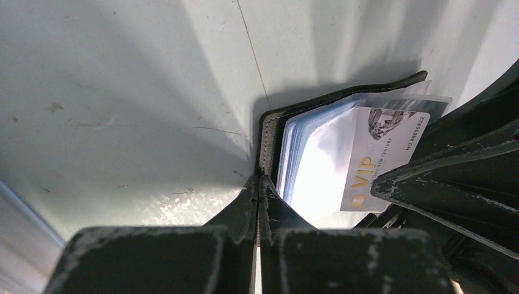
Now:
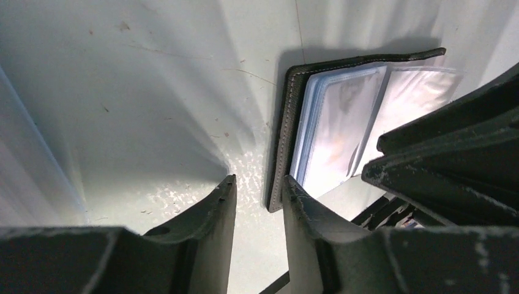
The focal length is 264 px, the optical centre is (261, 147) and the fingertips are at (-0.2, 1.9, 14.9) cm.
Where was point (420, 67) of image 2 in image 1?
[402, 95]
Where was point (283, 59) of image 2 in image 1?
[246, 108]
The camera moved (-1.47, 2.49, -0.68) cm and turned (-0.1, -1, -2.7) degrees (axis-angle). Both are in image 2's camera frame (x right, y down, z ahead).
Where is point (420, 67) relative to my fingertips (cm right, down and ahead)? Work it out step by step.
In image 1: (402, 95)
Lens distortion: small
Without the rotation = (402, 95) rotated by (0.1, 1, 2.7) degrees = (410, 101)
Shift in y = 101 - 67 = 34 px
Pixels from centre = 101 - 147 = -46 px
Depth = (focal length * move down - pixels from centre * move ahead) / shift = (264 * 2.49 - (-46) * (-0.68)) / 34 = (657.36 - 31.28) / 34 = 626.08 / 34 = 18.4 cm
Right of the camera = (x - centre x) * depth / focal length = (420 - 261) * 18.4 / 264 = 11.1 cm
Down from the camera = (y - centre y) * depth / focal length = (67 - 147) * 18.4 / 264 = -5.6 cm
From the fingertips = (right, down, depth) - fingertips = (11.1, -5.6, 18.4) - (-0.2, 1.9, 14.9) = (11.3, -7.5, 3.5) cm
Between the fingers? no
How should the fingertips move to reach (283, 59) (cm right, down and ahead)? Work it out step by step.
In image 1: (246, 108)
Lens distortion: small
Without the rotation = (246, 108) rotated by (0.1, 1, 2.7) degrees = (252, 107)
Shift in y = 107 - 59 = 48 px
Pixels from centre = 107 - 147 = -40 px
Depth = (focal length * move down - pixels from centre * move ahead) / shift = (264 * 2.49 - (-40) * (-0.68)) / 48 = (657.36 - 27.2) / 48 = 630.16 / 48 = 13.1 cm
Right of the camera = (x - centre x) * depth / focal length = (283 - 261) * 13.1 / 264 = 1.1 cm
Down from the camera = (y - centre y) * depth / focal length = (59 - 147) * 13.1 / 264 = -4.4 cm
From the fingertips = (right, down, depth) - fingertips = (1.1, -4.4, 13.1) - (-0.2, 1.9, 14.9) = (1.3, -6.3, -1.8) cm
Between the fingers? no
